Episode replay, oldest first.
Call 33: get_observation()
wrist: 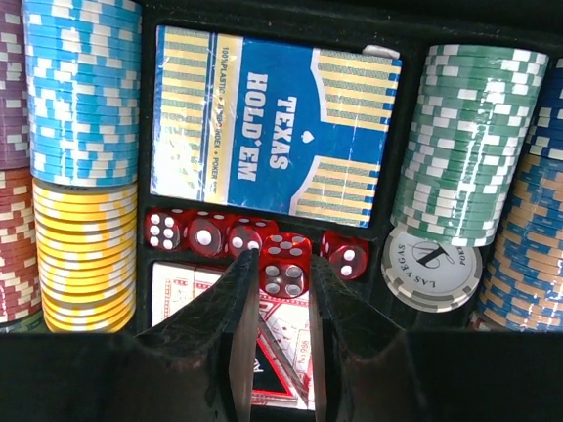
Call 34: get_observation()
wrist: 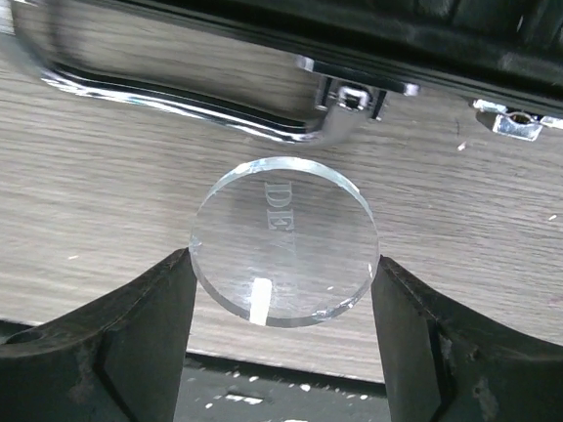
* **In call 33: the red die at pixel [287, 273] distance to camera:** 0.151 m
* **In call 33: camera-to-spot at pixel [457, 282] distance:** 0.166 m
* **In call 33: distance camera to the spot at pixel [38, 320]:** 0.196 m
